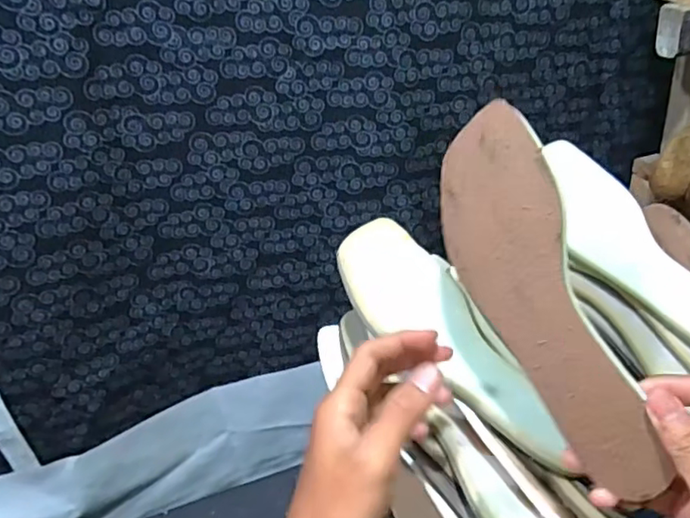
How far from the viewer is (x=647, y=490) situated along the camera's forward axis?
30.4 centimetres

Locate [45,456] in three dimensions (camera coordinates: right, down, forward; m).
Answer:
(-0.357, 0.236, 0.771)

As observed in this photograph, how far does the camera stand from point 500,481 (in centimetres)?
38.3

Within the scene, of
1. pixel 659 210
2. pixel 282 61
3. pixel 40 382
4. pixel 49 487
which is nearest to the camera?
pixel 659 210

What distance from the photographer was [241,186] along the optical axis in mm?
707

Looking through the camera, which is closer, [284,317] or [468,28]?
[468,28]

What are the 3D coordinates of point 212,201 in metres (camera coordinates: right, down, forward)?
(-0.149, -0.066, 0.710)

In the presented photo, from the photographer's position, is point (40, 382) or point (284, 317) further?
point (284, 317)

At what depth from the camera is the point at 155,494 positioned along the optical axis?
2.896ft

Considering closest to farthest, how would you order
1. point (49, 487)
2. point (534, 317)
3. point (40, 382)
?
1. point (534, 317)
2. point (40, 382)
3. point (49, 487)

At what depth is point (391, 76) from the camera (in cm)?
66.9

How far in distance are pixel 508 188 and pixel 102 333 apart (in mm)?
546

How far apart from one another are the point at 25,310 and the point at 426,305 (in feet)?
1.478

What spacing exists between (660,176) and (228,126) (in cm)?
48.2

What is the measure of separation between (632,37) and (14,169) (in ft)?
2.360

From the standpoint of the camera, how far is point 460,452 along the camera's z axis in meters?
0.399

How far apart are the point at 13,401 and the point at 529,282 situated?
62.7cm

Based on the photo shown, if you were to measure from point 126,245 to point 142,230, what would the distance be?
24 millimetres

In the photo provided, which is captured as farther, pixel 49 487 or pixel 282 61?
pixel 49 487

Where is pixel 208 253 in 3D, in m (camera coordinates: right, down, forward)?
(-0.161, -0.007, 0.740)

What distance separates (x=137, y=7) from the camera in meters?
0.589

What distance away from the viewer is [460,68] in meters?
0.695

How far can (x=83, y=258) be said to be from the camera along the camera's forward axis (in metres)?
0.682
